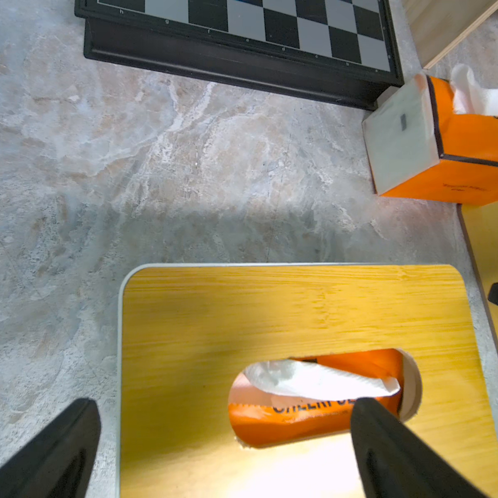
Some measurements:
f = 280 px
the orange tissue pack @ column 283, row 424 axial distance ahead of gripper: 3 centimetres
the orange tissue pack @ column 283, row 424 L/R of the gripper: right
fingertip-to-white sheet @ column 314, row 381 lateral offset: right 5 centimetres
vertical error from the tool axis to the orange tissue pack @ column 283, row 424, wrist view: down 5 centimetres
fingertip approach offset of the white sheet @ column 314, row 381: 4 centimetres
